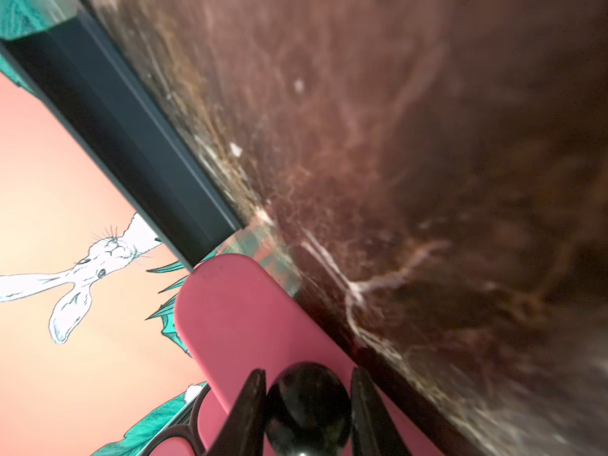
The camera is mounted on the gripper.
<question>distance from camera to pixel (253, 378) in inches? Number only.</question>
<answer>3.3</answer>
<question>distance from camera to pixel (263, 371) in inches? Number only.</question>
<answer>3.5</answer>
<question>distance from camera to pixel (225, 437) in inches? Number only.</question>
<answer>2.4</answer>
